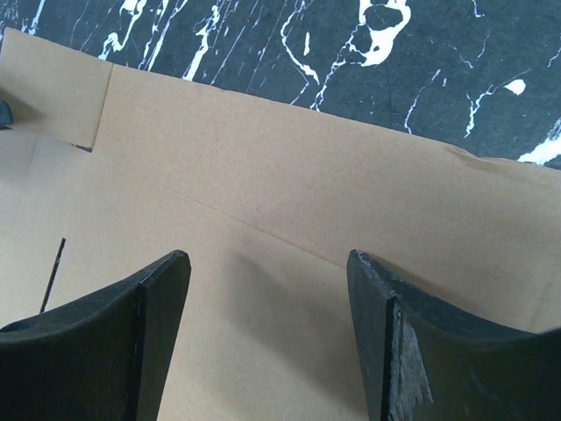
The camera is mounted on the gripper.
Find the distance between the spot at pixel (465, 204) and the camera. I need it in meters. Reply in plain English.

Relative to the camera, the spot at pixel (465, 204) sits at a depth of 0.137 m.

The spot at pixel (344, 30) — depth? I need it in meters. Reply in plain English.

From where the picture was taken, the spot at pixel (344, 30) is about 0.169 m away.

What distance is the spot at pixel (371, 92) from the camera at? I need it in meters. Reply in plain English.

In camera coordinates, the spot at pixel (371, 92) has a depth of 0.160 m.

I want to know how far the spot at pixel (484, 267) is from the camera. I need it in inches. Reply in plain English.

The distance from the camera to the spot at pixel (484, 267) is 5.2 in.

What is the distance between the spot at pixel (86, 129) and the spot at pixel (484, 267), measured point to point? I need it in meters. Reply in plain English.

The distance from the spot at pixel (86, 129) to the spot at pixel (484, 267) is 0.240 m.

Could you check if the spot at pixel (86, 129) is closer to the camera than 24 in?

yep

